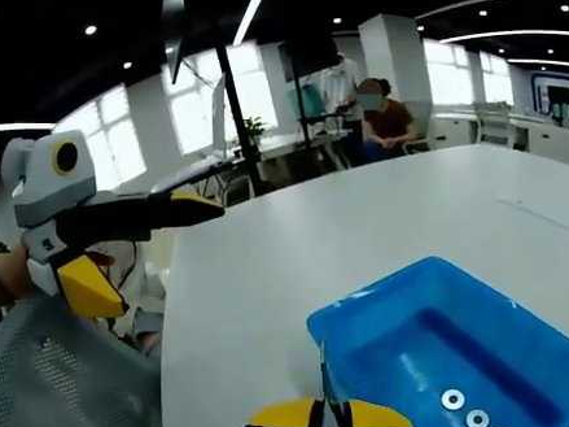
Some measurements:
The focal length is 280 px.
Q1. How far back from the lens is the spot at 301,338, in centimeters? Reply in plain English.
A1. The depth of the spot at 301,338 is 22.5 centimeters.

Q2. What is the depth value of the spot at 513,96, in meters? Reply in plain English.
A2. Along the camera's viewing axis, the spot at 513,96 is 4.304 meters out.

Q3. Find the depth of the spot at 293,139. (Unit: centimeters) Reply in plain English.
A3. Along the camera's viewing axis, the spot at 293,139 is 232.1 centimeters out.

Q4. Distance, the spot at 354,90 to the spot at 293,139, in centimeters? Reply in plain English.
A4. Straight-line distance, the spot at 354,90 to the spot at 293,139: 70.0 centimeters.

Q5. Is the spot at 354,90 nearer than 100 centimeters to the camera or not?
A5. No

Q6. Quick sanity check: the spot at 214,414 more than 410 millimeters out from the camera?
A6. No

